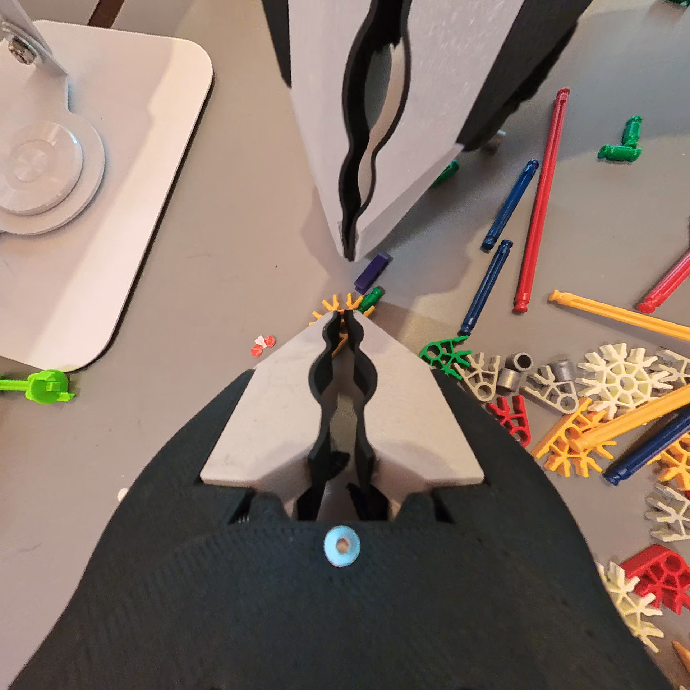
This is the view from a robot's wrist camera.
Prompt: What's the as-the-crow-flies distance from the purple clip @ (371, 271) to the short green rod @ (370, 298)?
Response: I'd say 1.6 cm.

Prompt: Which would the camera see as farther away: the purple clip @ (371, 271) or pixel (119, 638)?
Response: Farther: the purple clip @ (371, 271)

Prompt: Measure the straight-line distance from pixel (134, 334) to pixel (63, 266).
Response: Looks like 6.3 cm.

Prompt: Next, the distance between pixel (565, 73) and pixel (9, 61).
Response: Looks like 36.6 cm.

